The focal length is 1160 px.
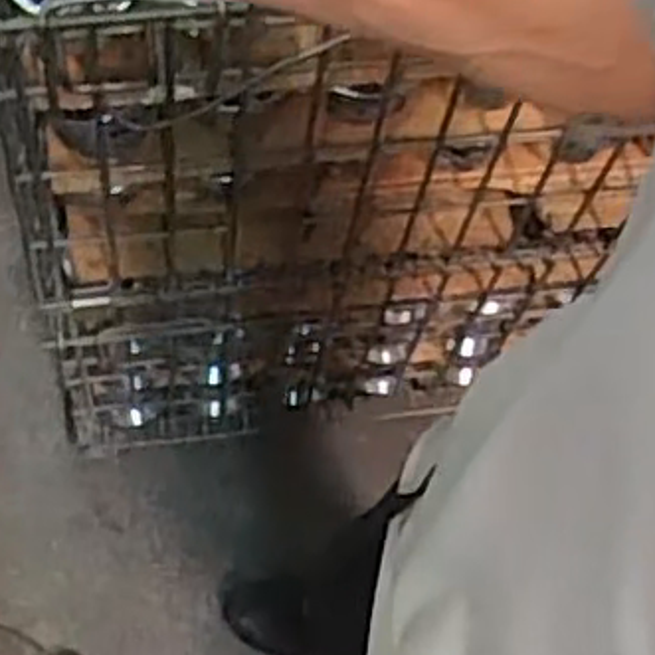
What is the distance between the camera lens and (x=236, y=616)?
1.348m

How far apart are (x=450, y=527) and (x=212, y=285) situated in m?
0.603

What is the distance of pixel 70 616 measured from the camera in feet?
4.431

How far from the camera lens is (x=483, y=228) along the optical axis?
1.030 metres

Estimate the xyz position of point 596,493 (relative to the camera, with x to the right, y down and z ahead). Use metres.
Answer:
(0.069, 0.043, 0.308)

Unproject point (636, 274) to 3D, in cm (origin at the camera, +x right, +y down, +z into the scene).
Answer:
(7.8, -1.4, 30.3)

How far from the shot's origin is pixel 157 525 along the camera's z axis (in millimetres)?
1410

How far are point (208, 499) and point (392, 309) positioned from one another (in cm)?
41.1

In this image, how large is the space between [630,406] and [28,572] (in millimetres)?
1197

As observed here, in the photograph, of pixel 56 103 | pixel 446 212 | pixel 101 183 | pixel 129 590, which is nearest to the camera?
pixel 56 103

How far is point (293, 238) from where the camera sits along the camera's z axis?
0.978 m

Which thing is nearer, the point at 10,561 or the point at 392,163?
the point at 392,163

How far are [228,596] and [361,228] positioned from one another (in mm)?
555

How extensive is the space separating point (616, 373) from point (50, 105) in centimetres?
55.3

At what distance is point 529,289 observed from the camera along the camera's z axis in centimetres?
115.9

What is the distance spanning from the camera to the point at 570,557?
328 mm

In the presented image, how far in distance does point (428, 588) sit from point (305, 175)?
54.3cm

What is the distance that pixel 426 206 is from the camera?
97.9 centimetres

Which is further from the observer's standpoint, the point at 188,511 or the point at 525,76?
the point at 188,511

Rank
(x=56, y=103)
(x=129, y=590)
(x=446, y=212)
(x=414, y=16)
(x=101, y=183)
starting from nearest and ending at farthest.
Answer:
1. (x=414, y=16)
2. (x=56, y=103)
3. (x=101, y=183)
4. (x=446, y=212)
5. (x=129, y=590)

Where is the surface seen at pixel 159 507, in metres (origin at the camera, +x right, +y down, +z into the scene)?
(-0.207, 0.222, 1.422)

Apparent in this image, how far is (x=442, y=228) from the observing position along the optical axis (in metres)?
1.022
